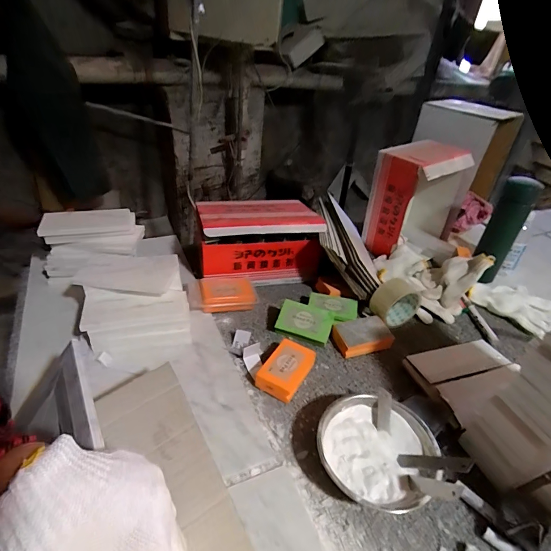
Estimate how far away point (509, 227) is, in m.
0.737
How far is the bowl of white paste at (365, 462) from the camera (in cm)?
45.2
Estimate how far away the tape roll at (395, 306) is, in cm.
66.5
